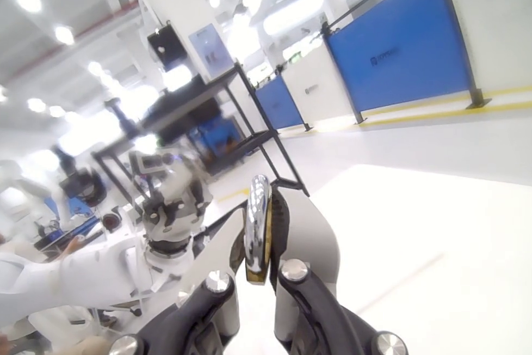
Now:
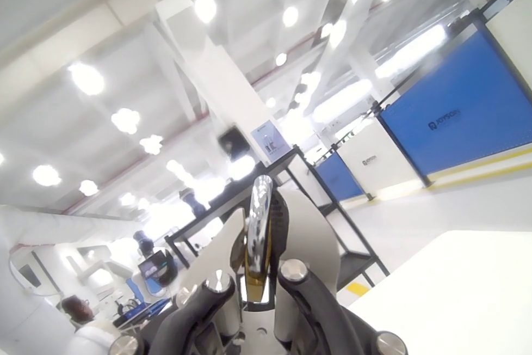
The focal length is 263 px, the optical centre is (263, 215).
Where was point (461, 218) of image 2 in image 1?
[381, 155]
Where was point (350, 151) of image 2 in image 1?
[294, 76]
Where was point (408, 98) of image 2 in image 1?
[358, 26]
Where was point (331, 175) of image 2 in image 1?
[273, 100]
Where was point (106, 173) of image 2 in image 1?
[7, 70]
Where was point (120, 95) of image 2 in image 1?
out of view
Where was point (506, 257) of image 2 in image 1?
[390, 189]
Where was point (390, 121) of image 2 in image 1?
[337, 48]
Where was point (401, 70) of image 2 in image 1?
out of view
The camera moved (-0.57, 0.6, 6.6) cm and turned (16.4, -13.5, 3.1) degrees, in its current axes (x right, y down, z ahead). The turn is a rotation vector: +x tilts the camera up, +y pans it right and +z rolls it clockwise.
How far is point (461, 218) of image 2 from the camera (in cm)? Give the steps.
Match in image 1: (381, 155)
Lens distortion: too large to triangulate
Estimated depth ≈ 193.8 cm
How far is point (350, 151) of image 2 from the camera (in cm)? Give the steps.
Match in image 1: (294, 76)
Lens distortion: small
Corrected for the turn = (294, 76) rotated by (-16.4, 13.5, -3.1) degrees = (348, 154)
Parallax in y = 154 − 151 = 3 px, too small to triangulate
Estimated depth ≈ 387.7 cm
